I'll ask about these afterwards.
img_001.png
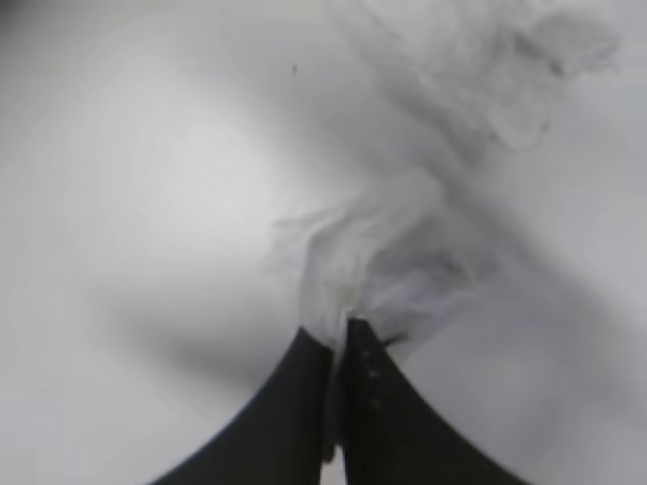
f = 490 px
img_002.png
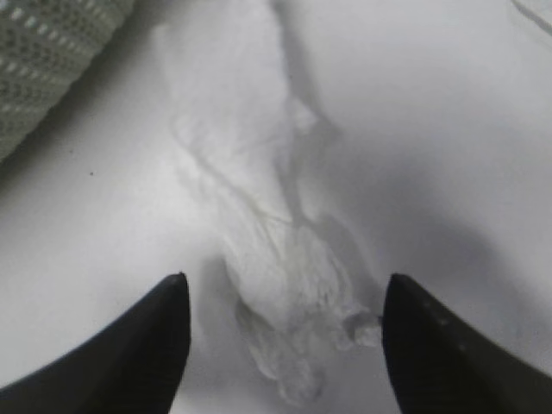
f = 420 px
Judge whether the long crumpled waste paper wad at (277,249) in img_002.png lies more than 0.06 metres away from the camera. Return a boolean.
true

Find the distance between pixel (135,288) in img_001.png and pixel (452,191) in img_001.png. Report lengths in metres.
My estimate is 0.10 metres.

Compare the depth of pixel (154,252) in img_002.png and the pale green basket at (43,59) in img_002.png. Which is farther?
Farther: pixel (154,252) in img_002.png

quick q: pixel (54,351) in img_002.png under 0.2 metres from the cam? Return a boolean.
true

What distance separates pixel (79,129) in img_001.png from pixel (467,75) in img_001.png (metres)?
Around 0.11 metres, point to point.

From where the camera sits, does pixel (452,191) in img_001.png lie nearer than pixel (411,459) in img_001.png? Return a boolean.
false

